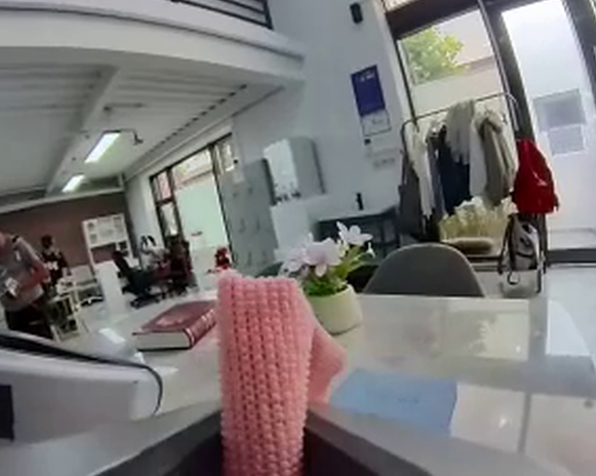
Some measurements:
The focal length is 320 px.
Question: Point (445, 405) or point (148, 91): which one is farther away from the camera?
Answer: Point (148, 91) is the farther one.

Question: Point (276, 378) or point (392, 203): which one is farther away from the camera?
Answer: Point (392, 203) is the farther one.

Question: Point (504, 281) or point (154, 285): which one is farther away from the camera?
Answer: Point (154, 285) is the farther one.

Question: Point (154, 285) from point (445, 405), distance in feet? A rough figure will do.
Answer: 17 feet

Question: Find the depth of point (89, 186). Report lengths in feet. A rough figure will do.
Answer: Approximately 16 feet.

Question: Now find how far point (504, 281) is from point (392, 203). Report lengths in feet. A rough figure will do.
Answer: ~4 feet

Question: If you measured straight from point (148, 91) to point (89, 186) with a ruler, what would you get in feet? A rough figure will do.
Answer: I'd say 9 feet.

